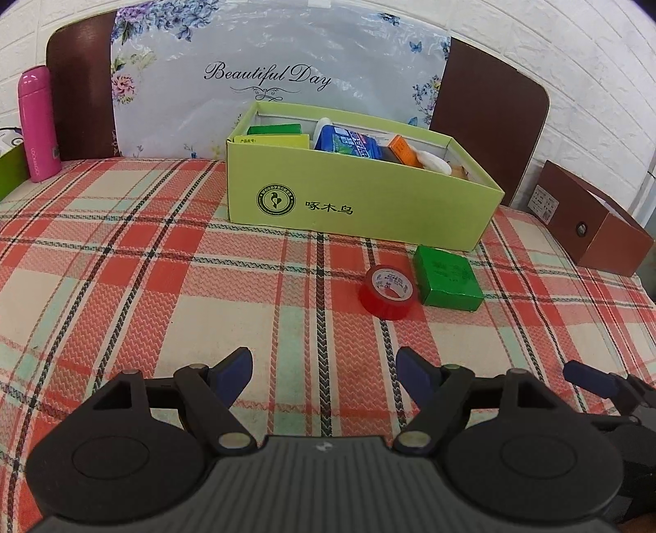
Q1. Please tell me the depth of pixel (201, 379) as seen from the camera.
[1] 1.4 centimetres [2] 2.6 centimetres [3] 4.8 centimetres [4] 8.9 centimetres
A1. 4

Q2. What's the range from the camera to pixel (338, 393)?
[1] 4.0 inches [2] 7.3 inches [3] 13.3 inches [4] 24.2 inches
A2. 2

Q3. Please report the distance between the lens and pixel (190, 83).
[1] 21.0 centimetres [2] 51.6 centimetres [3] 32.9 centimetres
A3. 3

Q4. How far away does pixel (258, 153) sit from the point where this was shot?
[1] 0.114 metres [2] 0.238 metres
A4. 2

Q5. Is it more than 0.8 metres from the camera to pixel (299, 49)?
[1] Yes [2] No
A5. 2

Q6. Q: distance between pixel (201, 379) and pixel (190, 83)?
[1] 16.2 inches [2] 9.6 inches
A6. 1

